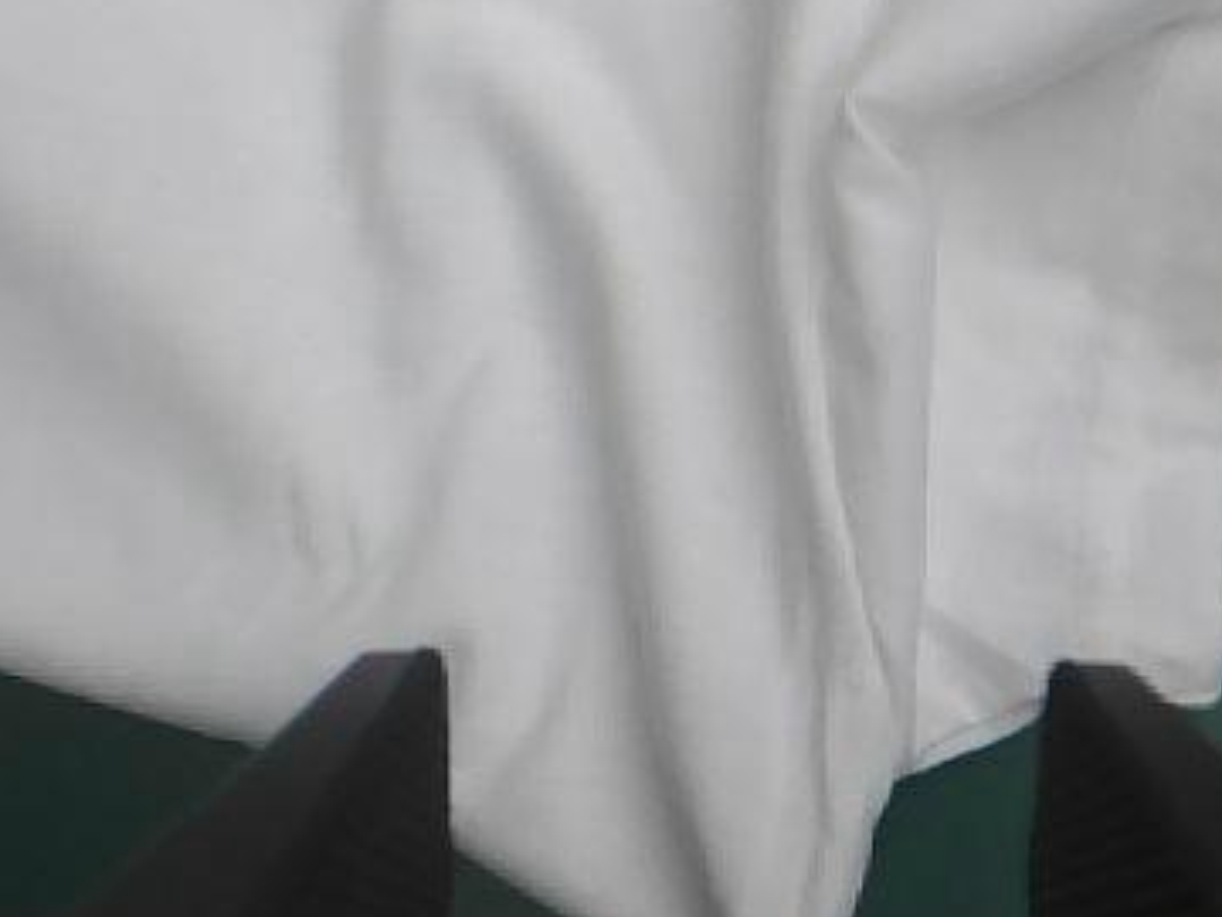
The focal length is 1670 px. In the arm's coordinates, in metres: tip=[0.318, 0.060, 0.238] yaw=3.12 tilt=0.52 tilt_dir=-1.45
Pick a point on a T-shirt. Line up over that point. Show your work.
T-shirt: pixel (578, 144)
Going straight down, the gripper lands at: (795, 677)
Gap right in the image: about -0.039 m
Gap up in the image: about 0.088 m
Image right, in the arm's axes = (cos(yaw), sin(yaw)) = (cos(3.12), sin(3.12)) = (-1.000, 0.022)
Image up, in the arm's axes = (-sin(yaw), cos(yaw)) = (-0.022, -1.000)
Move = gap right * image right + gap up * image up = -0.039 * (-1.000, 0.022) + 0.088 * (-0.022, -1.000) = (0.037, -0.089) m
New position = tip + move = (0.318, 0.060) + (0.037, -0.089) = (0.355, -0.029) m
Length of the move = sqrt(0.037^2 + (-0.089)^2) = 0.096 m
Lined up before moving (within 0.02 m)? 0.096 >= 0.02, so no
